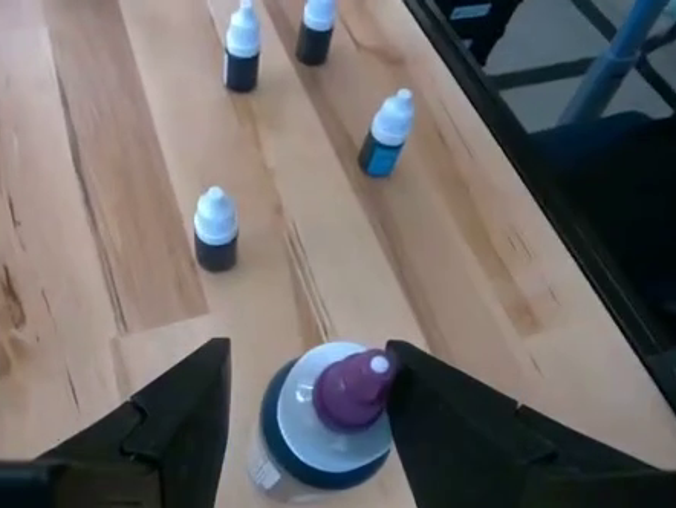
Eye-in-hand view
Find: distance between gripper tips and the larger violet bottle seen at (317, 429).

0.5 inches

